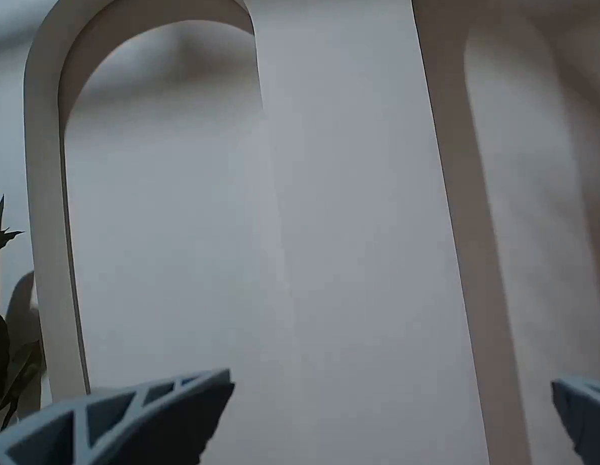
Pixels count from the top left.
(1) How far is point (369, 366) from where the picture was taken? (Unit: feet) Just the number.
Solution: 5
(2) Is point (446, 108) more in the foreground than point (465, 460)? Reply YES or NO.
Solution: NO
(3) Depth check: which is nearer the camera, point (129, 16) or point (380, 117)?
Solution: point (380, 117)
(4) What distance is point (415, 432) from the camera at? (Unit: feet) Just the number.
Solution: 4
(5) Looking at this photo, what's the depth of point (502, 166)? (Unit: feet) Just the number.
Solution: 5
